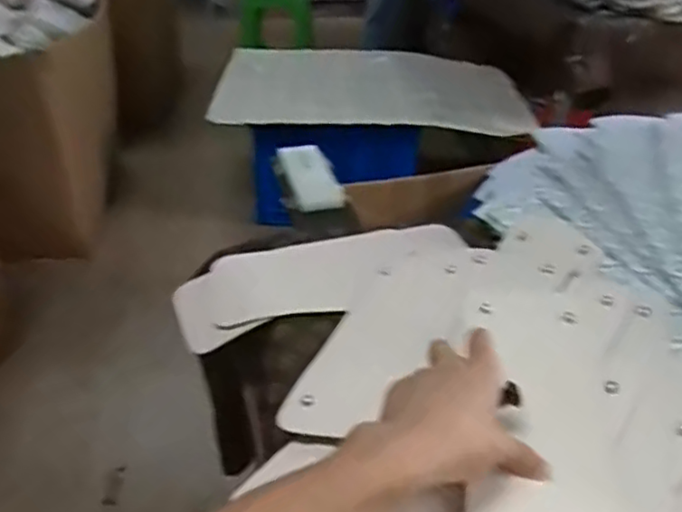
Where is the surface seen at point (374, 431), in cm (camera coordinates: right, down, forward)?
(2.1, 11.3, 42.6)

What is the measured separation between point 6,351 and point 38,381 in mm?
99

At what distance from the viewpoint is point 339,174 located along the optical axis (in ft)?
7.238

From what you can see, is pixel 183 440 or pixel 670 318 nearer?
pixel 670 318

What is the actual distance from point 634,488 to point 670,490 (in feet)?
0.088

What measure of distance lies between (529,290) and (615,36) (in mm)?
1442

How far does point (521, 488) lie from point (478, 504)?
3.9 cm

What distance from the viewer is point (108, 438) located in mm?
1648

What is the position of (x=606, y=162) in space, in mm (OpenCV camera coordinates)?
(311, -110, 775)

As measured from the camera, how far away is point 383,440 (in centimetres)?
41.6

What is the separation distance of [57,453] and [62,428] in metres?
0.058

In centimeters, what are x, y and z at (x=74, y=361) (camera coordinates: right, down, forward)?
(-68.5, 27.1, 169.8)

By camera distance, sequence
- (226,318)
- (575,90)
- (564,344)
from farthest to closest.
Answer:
(575,90)
(226,318)
(564,344)

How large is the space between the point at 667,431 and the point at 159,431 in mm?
1421

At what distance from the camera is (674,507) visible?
0.490 m

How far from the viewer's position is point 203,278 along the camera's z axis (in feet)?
2.555

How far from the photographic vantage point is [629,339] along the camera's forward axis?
0.588m

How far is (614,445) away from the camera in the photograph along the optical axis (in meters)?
0.535

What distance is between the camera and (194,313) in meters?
0.734

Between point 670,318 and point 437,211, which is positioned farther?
point 437,211

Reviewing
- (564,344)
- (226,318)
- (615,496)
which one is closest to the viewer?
(615,496)

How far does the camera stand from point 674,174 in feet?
2.372

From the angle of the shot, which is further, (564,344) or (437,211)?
(437,211)
